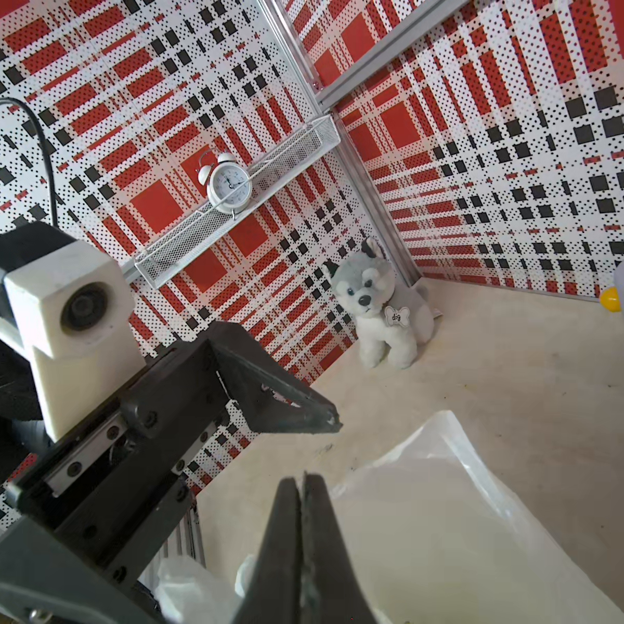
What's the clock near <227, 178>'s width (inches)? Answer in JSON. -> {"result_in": 3.2}
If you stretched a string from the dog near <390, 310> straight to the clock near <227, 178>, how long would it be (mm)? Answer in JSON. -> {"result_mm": 371}
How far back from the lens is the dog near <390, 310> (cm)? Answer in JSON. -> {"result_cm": 63.9}
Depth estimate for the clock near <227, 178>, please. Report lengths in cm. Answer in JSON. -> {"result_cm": 63.3}
